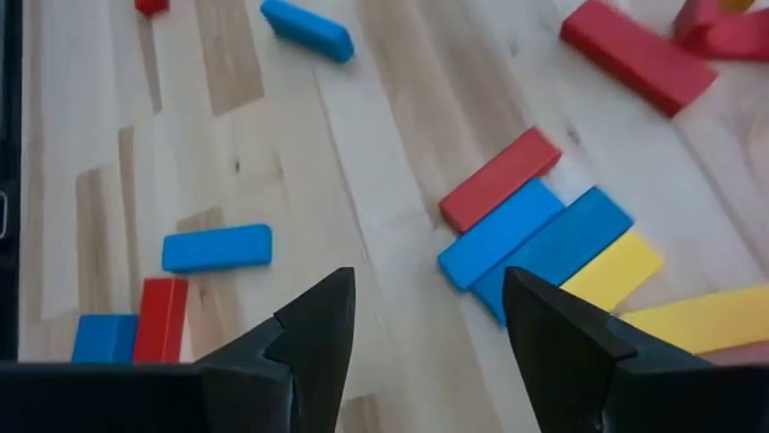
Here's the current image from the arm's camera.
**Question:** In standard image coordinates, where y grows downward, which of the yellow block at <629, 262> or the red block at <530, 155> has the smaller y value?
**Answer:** The red block

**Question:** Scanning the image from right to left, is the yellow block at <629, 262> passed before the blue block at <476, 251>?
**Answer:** Yes

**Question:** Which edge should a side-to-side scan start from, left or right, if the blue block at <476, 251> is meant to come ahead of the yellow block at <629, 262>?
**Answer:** Left

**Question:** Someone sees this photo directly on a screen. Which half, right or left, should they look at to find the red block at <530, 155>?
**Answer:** Right

